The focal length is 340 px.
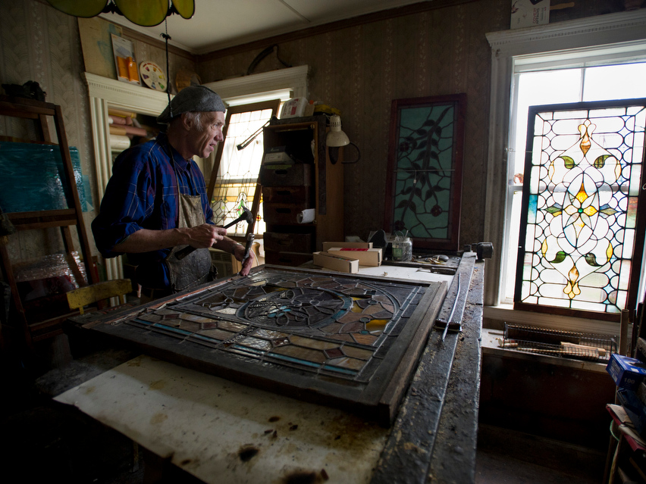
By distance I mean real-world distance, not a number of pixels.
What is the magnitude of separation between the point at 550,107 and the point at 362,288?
2343 mm

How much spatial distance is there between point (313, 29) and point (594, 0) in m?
2.44

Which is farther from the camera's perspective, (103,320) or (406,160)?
(406,160)

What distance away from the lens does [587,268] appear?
260 cm

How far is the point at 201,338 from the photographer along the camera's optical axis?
104cm

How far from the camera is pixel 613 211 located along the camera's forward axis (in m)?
2.48

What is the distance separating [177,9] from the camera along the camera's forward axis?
5.64 ft

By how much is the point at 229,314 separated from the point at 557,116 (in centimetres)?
289

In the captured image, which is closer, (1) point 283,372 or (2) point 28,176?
(1) point 283,372

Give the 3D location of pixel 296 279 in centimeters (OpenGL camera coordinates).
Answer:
(-13, -19, -172)

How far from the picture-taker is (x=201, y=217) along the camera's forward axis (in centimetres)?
200

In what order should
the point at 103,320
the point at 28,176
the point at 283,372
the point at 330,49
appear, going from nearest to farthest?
the point at 283,372, the point at 103,320, the point at 28,176, the point at 330,49

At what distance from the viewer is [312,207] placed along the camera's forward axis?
303 centimetres

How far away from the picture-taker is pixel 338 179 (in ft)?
10.8

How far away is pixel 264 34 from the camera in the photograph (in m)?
3.85

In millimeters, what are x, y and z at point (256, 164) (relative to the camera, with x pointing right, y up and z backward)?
(-767, 907, -4030)

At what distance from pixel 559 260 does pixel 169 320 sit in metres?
2.88

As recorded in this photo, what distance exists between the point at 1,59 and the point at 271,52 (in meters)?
2.35

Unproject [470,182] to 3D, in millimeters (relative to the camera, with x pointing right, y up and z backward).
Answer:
(1321, 536, -2975)

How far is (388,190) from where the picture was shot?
311cm

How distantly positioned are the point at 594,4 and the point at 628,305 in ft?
7.52

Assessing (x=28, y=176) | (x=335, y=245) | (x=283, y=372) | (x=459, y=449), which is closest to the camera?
(x=459, y=449)

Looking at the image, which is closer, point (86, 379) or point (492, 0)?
point (86, 379)
